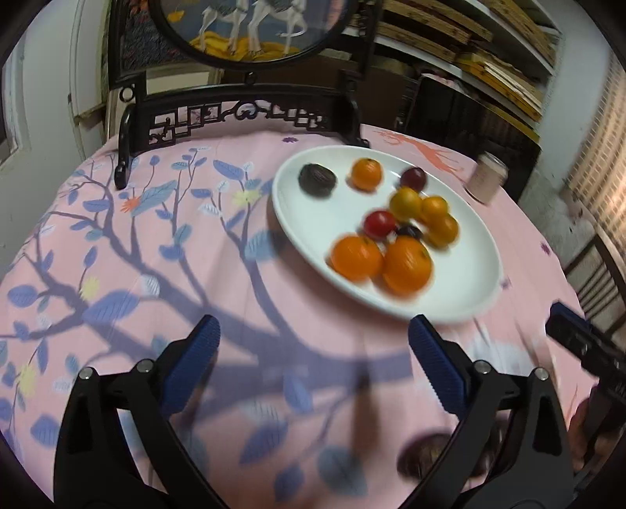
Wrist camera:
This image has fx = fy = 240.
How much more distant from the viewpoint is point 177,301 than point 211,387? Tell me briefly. 3.5cm farther.
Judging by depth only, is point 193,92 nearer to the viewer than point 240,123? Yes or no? yes
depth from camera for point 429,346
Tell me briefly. Roughly 9.0cm from the viewpoint.
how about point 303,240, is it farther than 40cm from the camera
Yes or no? no
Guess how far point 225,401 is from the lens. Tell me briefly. Approximately 11.3cm.
